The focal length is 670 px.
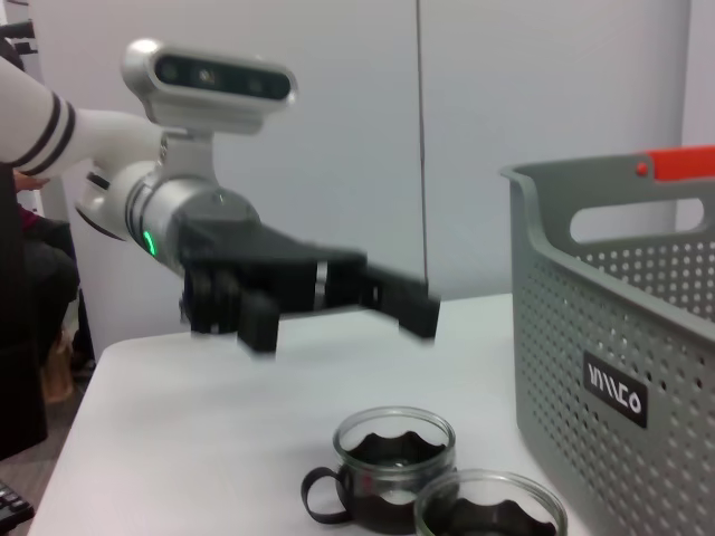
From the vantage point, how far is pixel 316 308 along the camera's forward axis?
34.7cm

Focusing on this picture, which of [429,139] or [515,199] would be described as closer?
[515,199]

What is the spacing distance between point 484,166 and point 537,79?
0.363 ft

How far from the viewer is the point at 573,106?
775 millimetres

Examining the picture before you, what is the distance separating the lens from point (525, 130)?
774 mm

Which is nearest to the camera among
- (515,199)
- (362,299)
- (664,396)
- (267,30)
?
(664,396)

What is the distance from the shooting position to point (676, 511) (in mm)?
299

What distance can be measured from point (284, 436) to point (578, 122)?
505 mm

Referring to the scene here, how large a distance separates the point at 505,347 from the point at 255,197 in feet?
1.04

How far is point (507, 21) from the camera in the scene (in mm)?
738

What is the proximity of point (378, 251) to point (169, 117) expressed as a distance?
0.43 metres

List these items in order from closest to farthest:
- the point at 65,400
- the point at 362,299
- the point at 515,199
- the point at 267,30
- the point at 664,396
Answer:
the point at 664,396, the point at 362,299, the point at 515,199, the point at 267,30, the point at 65,400

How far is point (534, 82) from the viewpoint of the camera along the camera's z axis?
0.76 meters

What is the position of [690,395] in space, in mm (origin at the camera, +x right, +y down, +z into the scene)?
(134, 51, 280)

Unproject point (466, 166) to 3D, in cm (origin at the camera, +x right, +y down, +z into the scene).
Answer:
(11.7, -12.0, 77.6)

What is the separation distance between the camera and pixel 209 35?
0.70 meters

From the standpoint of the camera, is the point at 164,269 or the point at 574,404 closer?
the point at 574,404

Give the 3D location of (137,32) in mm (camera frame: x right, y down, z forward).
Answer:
(-227, -240, 685)

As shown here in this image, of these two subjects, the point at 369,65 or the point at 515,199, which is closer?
the point at 515,199

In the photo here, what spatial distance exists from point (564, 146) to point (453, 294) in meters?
0.21

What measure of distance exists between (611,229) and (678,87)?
0.18 m

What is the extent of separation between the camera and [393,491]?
0.38 meters

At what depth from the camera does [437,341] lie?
66.6 cm
